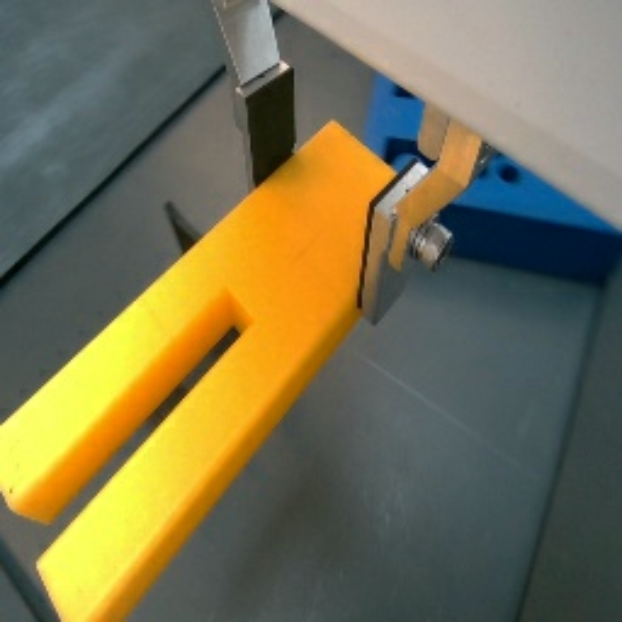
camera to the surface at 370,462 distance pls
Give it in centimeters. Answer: The depth is 28.6 cm.
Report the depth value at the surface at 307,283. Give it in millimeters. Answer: Looks like 139 mm.
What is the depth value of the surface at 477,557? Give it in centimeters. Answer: About 25.4 cm from the camera.
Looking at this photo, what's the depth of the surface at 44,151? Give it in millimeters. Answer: The camera is 408 mm from the surface at 44,151.
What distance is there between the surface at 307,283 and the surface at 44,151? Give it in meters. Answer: I'd say 0.409 m.
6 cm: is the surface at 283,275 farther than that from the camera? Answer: yes
